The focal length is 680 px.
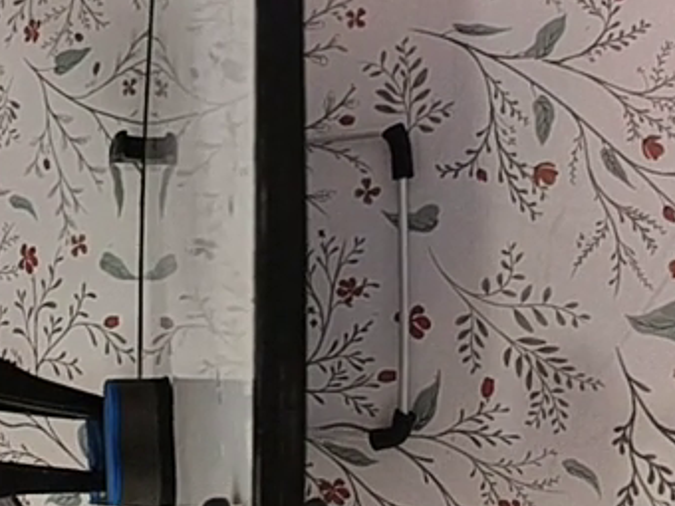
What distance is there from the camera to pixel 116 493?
17.7 cm

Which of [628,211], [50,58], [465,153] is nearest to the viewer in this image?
[628,211]

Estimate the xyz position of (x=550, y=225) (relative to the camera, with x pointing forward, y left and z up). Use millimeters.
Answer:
(304, -99, 11)

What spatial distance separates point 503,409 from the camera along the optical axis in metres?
0.308

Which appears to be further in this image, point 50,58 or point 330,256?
point 50,58

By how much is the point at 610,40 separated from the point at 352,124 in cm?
13.6

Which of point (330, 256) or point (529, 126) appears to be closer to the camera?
point (529, 126)

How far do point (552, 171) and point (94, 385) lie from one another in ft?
0.937

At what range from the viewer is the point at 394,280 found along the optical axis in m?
0.329

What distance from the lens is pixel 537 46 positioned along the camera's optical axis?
0.309 m

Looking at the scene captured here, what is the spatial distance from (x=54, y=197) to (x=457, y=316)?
0.860ft

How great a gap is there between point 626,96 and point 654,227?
2.44 inches

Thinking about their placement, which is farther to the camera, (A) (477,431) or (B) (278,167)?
(A) (477,431)

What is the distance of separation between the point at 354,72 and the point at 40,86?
0.738ft

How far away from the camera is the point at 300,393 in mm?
75

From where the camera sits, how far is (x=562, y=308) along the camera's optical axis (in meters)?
0.300

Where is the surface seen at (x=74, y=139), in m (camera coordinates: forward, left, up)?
(0.404, 0.167, 0.071)

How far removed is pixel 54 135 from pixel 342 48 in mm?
202

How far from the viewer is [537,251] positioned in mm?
306

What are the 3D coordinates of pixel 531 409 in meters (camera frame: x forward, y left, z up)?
(0.303, -0.090, -0.074)

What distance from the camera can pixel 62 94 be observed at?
0.410 m

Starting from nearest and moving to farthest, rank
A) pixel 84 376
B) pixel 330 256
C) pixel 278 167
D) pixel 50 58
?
1. pixel 278 167
2. pixel 330 256
3. pixel 84 376
4. pixel 50 58

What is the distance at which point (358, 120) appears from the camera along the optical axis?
0.339m
